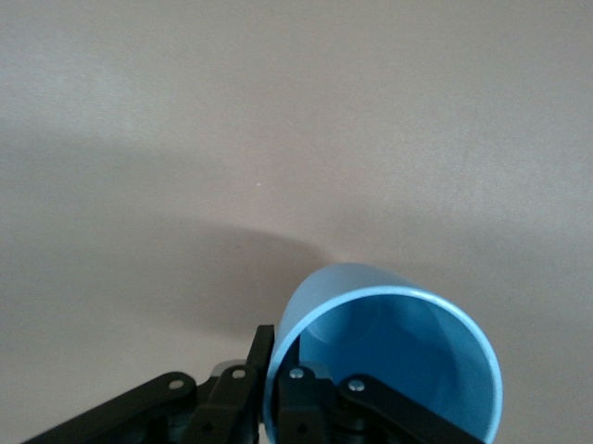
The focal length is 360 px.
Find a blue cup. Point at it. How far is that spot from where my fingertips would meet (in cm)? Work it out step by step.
Where the fingertips would meet: at (276, 361), depth ≈ 16.4 cm
Blue cup: at (361, 319), depth ≈ 22.1 cm
Ahead = object depth − fingertip depth = 22.1 − 16.4 = 5.7 cm
Right of the fingertips ≈ 4.9 cm
Down from the fingertips ≈ -0.5 cm
Straight-line distance = √(ahead² + right² + down²) = √(5.7² + 4.9² + (-0.5)²) = 7.5 cm
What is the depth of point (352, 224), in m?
0.237
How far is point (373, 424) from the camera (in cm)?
10.0
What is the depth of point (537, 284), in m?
0.245
